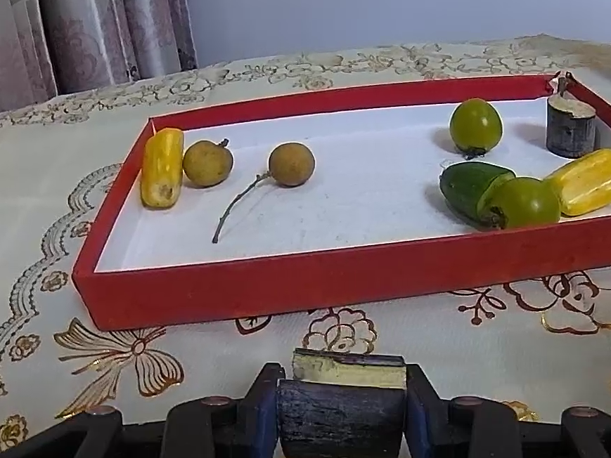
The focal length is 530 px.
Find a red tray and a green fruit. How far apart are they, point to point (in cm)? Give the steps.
Red tray: pixel (324, 269), depth ≈ 21.5 cm
Green fruit: pixel (477, 123), depth ≈ 32.3 cm
Gap in the image plane ≈ 12.9 cm
Depth gap = 32.3 − 21.5 = 10.8 cm
Straight-line distance = √(gap in the image plane² + depth gap²) = √(12.9² + 10.8²) = 16.8 cm
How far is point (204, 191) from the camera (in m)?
0.321
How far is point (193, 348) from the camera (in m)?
0.217
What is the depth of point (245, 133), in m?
0.365
